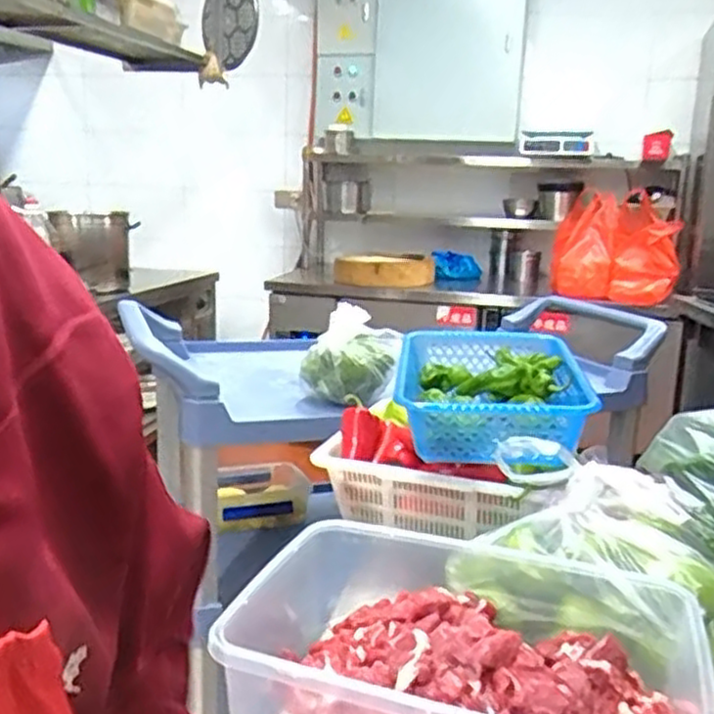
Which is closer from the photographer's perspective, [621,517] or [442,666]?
[442,666]

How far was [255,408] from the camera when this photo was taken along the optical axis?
4.537ft

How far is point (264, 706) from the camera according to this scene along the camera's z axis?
1.993 ft

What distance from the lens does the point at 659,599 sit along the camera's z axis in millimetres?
630

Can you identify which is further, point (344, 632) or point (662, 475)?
point (662, 475)

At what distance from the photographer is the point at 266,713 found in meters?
0.604

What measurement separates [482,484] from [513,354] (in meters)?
0.211

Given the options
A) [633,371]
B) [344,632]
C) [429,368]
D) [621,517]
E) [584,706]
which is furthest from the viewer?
[633,371]

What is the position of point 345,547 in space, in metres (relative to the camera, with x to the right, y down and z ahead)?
(-0.013, 0.221, 0.882)

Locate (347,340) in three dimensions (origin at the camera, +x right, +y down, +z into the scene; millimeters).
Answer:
(-15, -26, 1224)

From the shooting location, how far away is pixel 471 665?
55.5 centimetres

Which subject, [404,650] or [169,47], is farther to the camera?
[169,47]

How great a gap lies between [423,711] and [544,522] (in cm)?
30.2

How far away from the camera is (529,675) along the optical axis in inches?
21.92

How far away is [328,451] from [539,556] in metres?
0.327

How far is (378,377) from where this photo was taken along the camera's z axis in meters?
1.188

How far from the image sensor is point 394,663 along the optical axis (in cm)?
57.0

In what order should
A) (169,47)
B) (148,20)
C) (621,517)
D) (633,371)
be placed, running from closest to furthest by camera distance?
1. (621,517)
2. (633,371)
3. (148,20)
4. (169,47)

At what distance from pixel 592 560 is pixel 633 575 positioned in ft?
0.117

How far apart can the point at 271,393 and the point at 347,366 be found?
0.255m

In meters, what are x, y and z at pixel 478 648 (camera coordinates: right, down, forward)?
(0.090, 0.217, 0.564)

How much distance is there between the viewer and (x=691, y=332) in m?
1.712

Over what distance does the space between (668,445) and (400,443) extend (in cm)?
30.8
